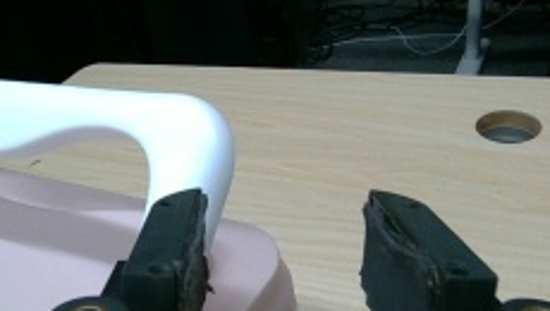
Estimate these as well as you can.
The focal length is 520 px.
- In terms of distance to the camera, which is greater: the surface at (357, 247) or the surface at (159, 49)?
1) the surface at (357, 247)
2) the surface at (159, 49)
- 2) the surface at (159, 49)
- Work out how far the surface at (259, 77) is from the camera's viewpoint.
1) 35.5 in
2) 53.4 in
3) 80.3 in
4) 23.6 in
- 4) 23.6 in
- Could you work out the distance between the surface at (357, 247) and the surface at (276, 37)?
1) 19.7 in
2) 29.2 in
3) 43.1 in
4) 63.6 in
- 4) 63.6 in
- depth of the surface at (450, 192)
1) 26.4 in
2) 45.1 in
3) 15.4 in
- 3) 15.4 in
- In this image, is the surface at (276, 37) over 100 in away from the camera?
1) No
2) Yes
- 1) No
